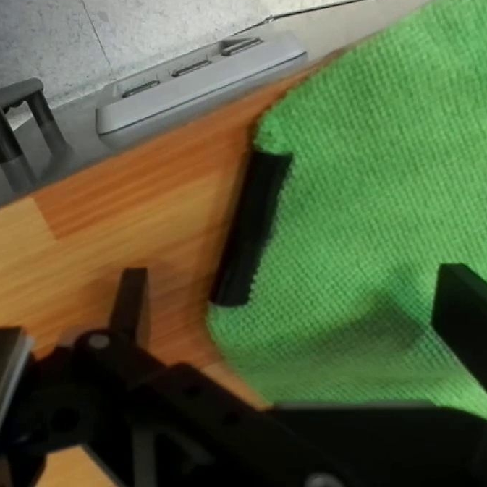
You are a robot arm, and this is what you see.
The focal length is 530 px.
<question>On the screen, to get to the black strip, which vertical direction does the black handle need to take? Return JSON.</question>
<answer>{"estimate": "down"}</answer>
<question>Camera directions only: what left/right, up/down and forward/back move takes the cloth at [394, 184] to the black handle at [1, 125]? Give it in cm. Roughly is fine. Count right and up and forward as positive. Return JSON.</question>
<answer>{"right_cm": -18, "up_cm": 5, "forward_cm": 15}</answer>
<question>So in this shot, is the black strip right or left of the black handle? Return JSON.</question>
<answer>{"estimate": "right"}</answer>
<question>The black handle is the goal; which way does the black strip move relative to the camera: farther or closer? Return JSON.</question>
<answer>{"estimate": "farther"}</answer>
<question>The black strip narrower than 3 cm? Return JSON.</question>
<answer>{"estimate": true}</answer>
